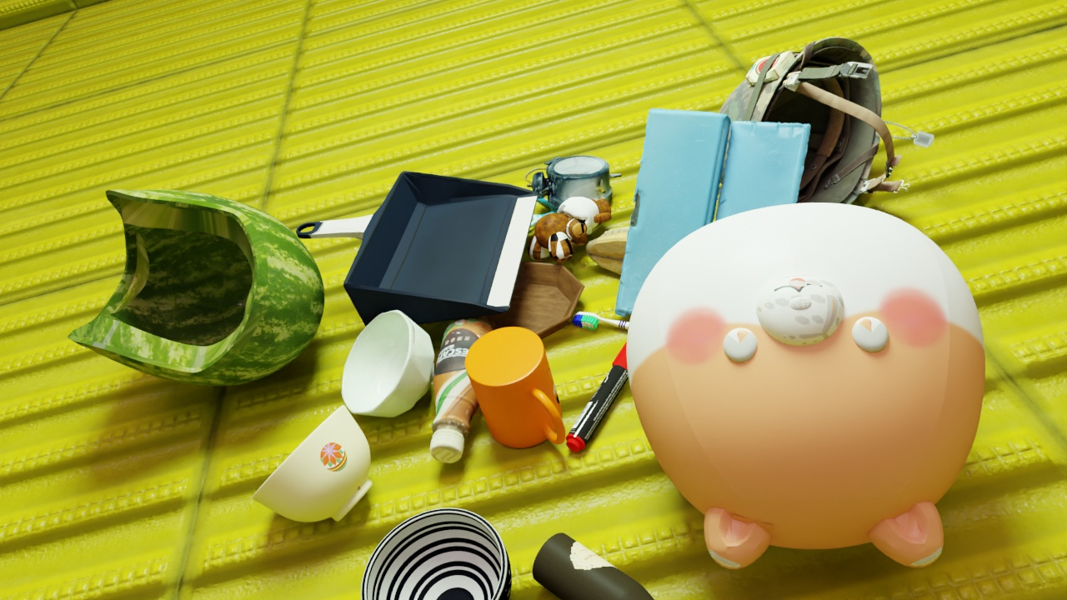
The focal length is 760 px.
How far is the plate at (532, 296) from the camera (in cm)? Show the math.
Endpoints: (484, 320), (583, 284)
True size ≈ 12.3 cm
Size in the image = √((583 - 484)² + (320 - 284)²) = 105 px
Distance = focal length · true size / size in the image = 760 · 12.3 / 105 = 89.0 cm
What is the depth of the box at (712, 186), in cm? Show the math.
Endpoints: (660, 108), (625, 316)
True size ≈ 22.6 cm
Size in the image = √((660 - 625)² + (316 - 108)²) = 211 px
Distance = focal length · true size / size in the image = 760 · 22.6 / 211 = 81.4 cm
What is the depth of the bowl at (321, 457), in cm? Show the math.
Endpoints: (257, 502), (349, 410)
True size ≈ 12.4 cm
Size in the image = √((349 - 257)² + (502 - 410)²) = 130 px
Distance = focal length · true size / size in the image = 760 · 12.4 / 130 = 72.5 cm
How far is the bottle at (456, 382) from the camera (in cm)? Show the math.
Endpoints: (468, 319), (441, 463)
True size ≈ 15.3 cm
Size in the image = √((468 - 441)² + (463 - 319)²) = 147 px
Distance = focal length · true size / size in the image = 760 · 15.3 / 147 = 79.1 cm
